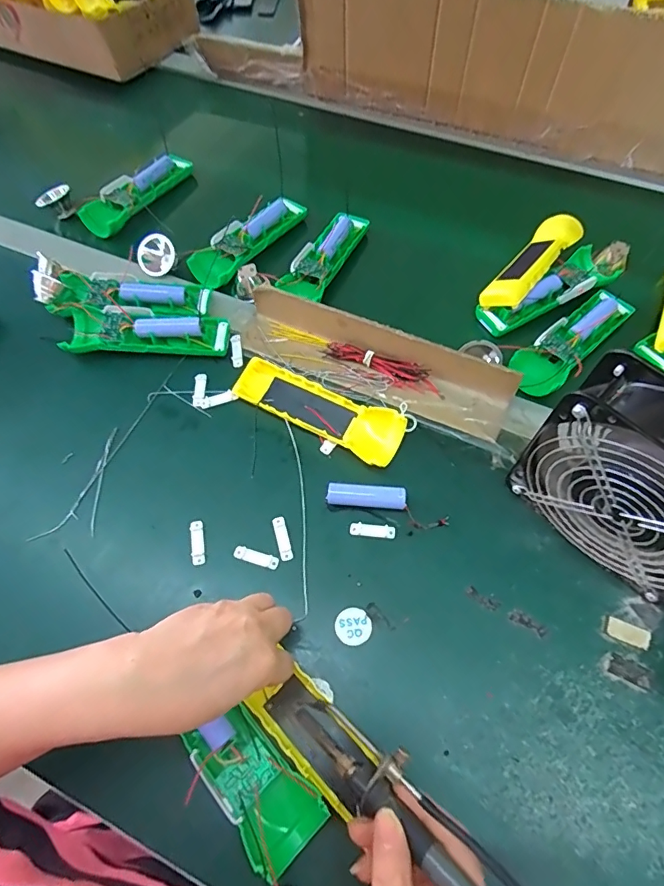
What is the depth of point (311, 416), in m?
0.44
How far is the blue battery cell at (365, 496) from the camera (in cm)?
41.8
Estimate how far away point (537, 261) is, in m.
0.53
